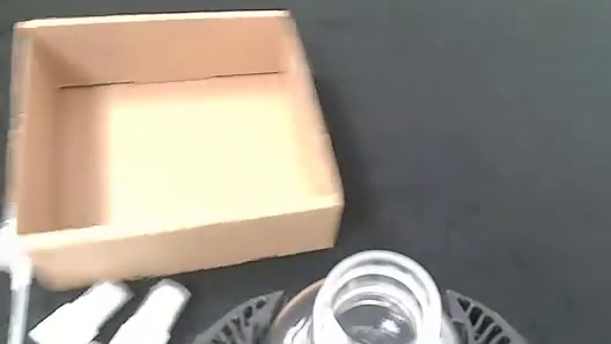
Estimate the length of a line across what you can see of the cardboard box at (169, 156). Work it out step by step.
True span ≈ 14.8 cm
Edges: (151, 16), (184, 270)
Span in the image = √((184 − 151)² + (270 − 16)²) = 256 px
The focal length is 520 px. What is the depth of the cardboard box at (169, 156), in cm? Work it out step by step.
Distance from the camera = focal length × true span ÷ span in the image = 520 × 14.8 ÷ 256 = 30.1 cm
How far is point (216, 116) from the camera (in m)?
0.333
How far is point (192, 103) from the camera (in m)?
0.334
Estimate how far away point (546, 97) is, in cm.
37.2
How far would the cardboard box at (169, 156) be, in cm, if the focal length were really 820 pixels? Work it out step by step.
Distance from the camera = focal length × true span ÷ span in the image = 820 × 14.8 ÷ 256 = 47.4 cm
